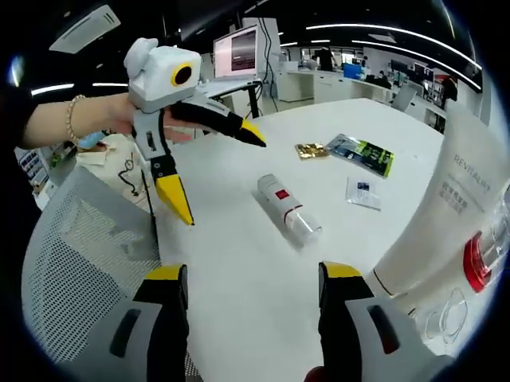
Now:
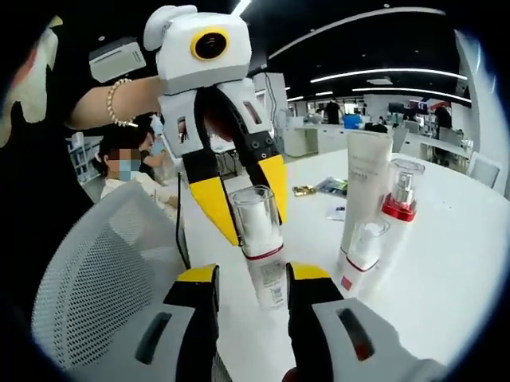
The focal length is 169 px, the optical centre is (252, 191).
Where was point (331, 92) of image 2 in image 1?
[328, 41]
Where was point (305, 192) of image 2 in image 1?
[313, 153]
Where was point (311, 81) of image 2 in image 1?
[306, 28]
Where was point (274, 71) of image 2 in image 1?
[265, 16]
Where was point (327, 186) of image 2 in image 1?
[341, 147]
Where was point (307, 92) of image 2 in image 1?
[302, 39]
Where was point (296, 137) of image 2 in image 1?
[290, 81]
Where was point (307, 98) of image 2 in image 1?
[302, 44]
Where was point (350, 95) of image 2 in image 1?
[348, 45]
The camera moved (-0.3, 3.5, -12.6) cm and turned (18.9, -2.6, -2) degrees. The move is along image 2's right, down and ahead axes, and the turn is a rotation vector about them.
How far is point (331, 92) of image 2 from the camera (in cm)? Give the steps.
In image 1: (328, 41)
Lens distortion: too large to triangulate
Depth by eye ≈ 431.6 cm
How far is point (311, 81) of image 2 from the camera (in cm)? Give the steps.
In image 1: (306, 28)
Lens distortion: too large to triangulate
Depth by eye ≈ 419.8 cm
